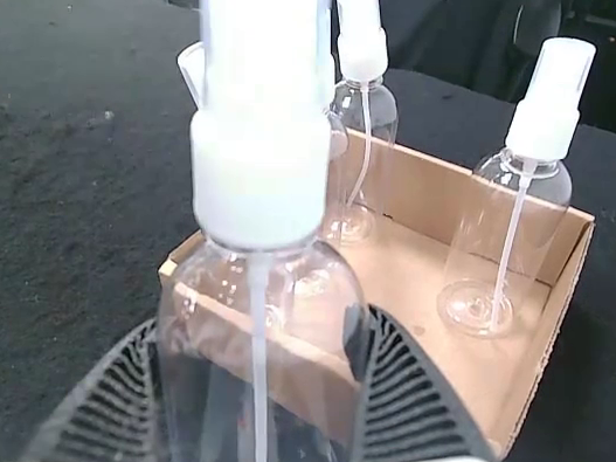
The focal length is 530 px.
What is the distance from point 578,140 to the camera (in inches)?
15.45

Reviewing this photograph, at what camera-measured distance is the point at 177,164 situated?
1.138ft

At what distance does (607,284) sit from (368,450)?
258 millimetres

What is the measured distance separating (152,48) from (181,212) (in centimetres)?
22.5

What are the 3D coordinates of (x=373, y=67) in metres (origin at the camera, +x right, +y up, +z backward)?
(0.030, 0.075, -0.245)

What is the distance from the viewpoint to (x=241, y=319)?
10.2 centimetres

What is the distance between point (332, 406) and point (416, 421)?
23mm

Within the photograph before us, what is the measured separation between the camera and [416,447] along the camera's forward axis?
88 mm

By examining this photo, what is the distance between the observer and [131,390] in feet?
0.32

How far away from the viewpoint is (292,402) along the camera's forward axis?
0.11 metres

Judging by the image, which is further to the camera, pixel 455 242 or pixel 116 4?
pixel 116 4

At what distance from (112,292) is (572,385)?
8.99 inches

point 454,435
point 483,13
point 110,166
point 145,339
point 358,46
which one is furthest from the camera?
point 483,13

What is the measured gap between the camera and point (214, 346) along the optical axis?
0.10 m

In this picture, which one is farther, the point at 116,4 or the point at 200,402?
the point at 116,4

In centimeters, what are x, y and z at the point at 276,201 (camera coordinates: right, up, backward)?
(-0.6, 0.5, -9.3)

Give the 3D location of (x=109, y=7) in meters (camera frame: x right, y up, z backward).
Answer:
(-0.204, 0.229, -0.537)

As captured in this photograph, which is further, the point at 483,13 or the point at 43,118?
the point at 483,13

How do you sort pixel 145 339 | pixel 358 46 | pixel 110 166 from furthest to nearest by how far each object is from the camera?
1. pixel 110 166
2. pixel 358 46
3. pixel 145 339

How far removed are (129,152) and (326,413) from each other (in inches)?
11.29

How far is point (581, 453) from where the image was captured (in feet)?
0.75

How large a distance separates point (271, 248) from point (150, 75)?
377 millimetres

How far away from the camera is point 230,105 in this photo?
0.09 meters
